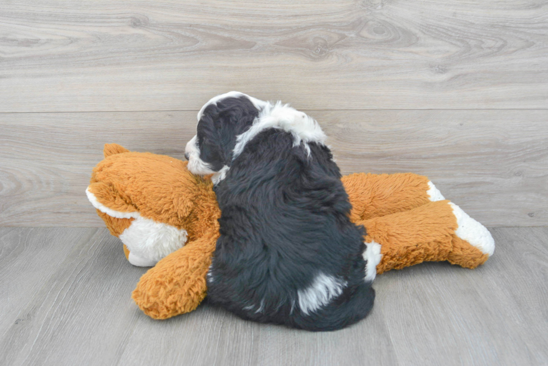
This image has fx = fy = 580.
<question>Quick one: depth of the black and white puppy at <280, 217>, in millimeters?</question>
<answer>It's about 719 millimeters away.</answer>
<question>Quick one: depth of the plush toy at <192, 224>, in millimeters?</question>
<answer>It's about 815 millimeters away.</answer>
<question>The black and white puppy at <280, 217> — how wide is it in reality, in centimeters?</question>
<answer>17.4 centimeters</answer>
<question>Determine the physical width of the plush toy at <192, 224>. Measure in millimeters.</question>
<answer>Best guess: 182 millimeters.</answer>
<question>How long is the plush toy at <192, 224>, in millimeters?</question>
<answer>It's 542 millimeters long.</answer>
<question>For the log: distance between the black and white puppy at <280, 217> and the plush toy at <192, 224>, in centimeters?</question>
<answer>Estimated: 15.8 centimeters.</answer>
